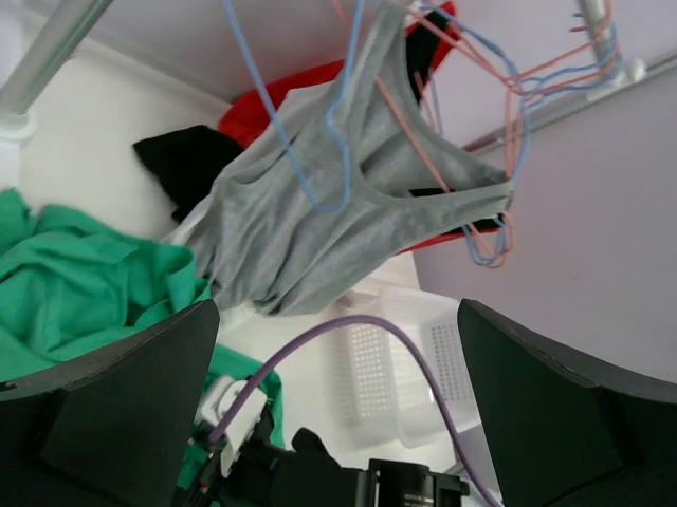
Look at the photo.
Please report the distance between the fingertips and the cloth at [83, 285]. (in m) 0.352 meters.
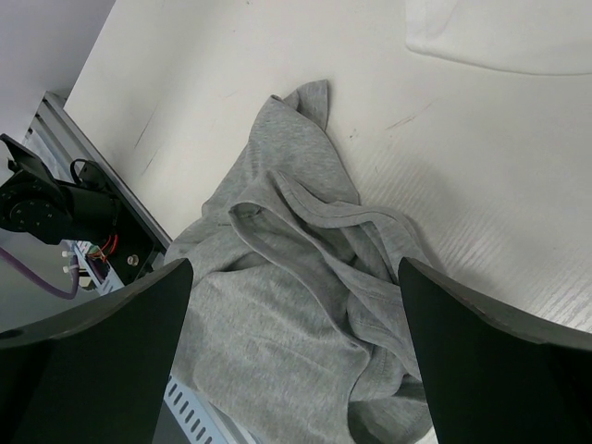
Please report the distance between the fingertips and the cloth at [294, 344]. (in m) 0.164 meters.
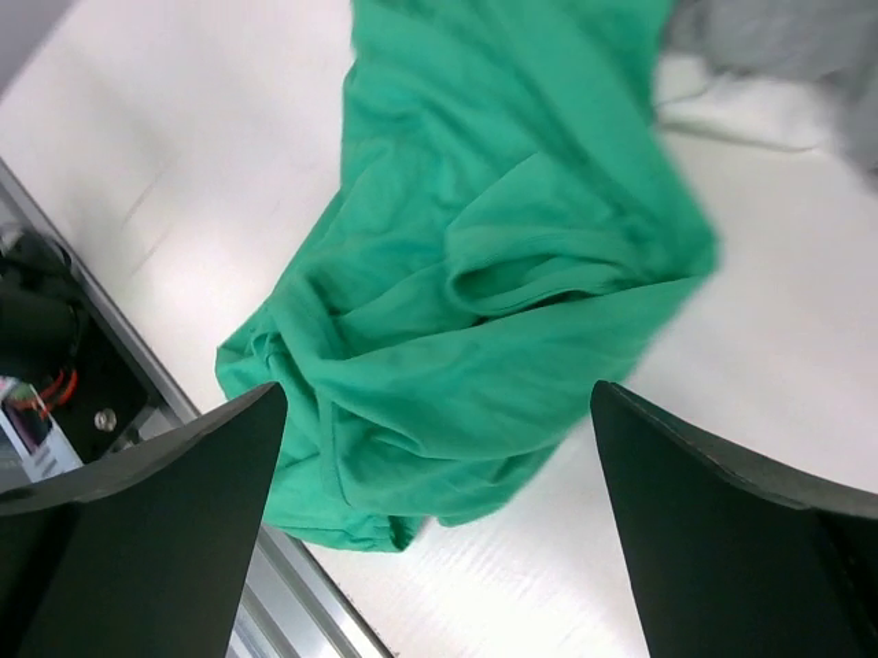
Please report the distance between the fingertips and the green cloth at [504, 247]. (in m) 0.126 meters.
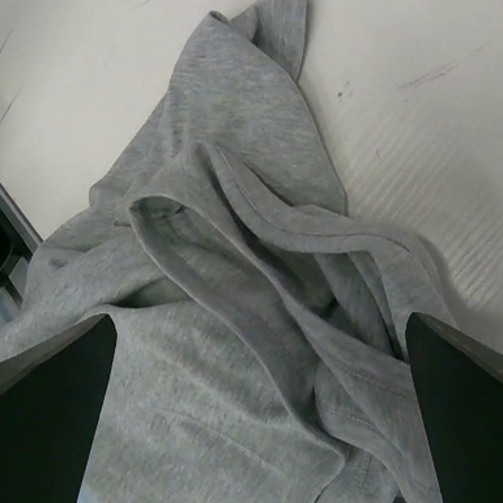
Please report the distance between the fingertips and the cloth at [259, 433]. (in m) 0.128 meters.
